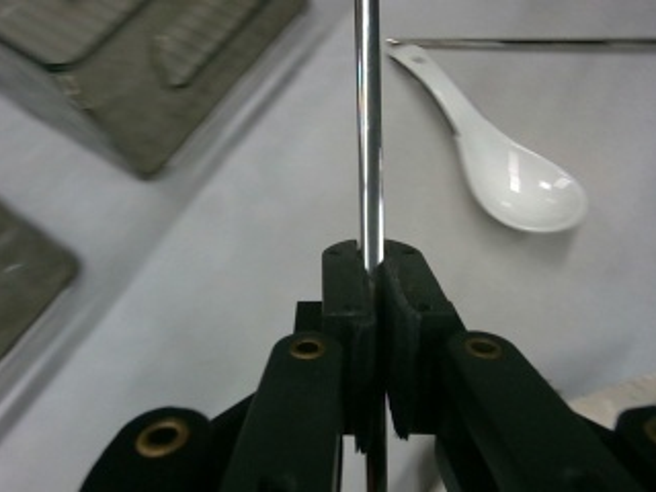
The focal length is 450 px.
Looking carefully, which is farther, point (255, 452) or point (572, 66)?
point (572, 66)

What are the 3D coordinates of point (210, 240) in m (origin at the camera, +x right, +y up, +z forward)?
(-0.055, 0.002, 0.210)

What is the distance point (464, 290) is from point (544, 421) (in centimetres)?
14.6

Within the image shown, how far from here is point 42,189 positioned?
222mm

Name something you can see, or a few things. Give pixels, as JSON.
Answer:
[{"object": "metal rod", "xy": [365, 124]}]

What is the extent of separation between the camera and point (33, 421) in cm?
18.1

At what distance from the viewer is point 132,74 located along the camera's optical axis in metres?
0.176

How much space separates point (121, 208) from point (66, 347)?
6.8 centimetres

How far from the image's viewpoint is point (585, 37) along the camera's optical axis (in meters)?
0.251

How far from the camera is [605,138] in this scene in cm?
22.5

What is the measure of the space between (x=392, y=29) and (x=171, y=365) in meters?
0.215

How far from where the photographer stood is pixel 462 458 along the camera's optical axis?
0.067 meters

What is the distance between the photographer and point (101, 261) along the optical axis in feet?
0.679

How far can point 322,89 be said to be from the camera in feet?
0.793

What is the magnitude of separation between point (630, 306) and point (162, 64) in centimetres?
22.6

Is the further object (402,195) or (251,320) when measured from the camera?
(402,195)

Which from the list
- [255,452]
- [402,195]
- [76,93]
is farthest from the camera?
[402,195]

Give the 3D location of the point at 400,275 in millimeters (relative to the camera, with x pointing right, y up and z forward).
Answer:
(15, -6, 91)
